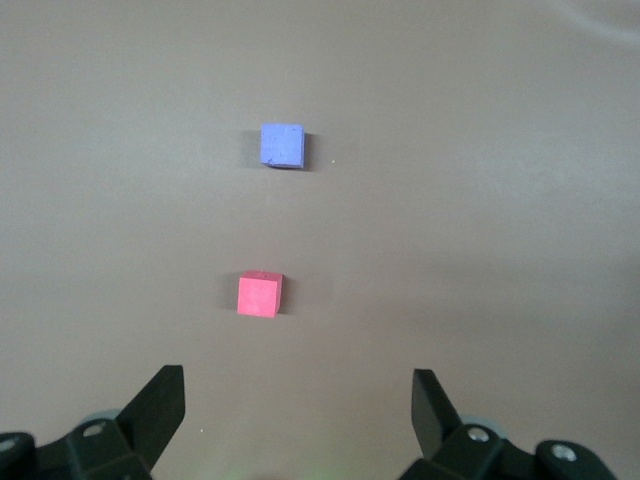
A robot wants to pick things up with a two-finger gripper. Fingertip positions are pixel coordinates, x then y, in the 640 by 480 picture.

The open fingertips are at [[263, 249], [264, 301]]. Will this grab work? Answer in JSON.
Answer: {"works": false, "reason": "finger_hits_object"}

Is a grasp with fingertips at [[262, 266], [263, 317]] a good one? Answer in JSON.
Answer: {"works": true}

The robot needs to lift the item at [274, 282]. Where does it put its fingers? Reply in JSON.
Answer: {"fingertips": [[236, 289], [285, 295]]}

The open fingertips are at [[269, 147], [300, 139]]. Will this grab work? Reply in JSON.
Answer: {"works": false, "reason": "too_narrow"}

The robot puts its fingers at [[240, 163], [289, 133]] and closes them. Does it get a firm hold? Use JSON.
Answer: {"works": false, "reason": "finger_hits_object"}

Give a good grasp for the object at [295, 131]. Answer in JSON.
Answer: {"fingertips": [[258, 146], [311, 148]]}

